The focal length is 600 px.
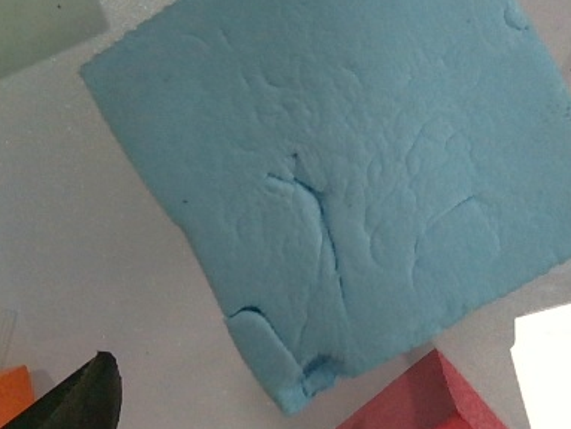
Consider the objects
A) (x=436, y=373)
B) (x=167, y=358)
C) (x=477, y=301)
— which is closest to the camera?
(x=477, y=301)

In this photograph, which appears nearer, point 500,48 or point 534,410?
point 500,48

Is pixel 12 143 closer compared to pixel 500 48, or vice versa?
pixel 500 48

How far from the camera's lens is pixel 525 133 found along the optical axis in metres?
0.083

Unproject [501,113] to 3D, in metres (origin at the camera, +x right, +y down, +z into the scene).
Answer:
(0.030, -0.014, 0.083)

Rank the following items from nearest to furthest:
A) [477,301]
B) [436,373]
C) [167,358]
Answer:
[477,301], [436,373], [167,358]

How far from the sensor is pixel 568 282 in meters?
0.192

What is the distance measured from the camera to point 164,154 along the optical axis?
0.091 metres

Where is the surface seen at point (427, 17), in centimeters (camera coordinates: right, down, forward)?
(2.0, -2.8, 8.6)

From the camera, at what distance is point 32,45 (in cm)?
22.4

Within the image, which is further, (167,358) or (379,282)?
(167,358)

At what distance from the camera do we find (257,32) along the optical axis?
0.089 metres

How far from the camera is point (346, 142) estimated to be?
3.41 inches

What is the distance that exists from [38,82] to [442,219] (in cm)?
18.6

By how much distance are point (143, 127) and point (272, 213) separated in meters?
0.024

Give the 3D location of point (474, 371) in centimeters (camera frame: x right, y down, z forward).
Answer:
(6.3, 5.3, 19.5)

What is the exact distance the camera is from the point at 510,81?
0.083m

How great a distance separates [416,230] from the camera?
84 millimetres

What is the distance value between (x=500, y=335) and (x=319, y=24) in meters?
0.143

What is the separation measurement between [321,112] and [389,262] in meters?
0.024

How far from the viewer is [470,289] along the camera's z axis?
83 millimetres

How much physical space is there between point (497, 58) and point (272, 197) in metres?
0.037
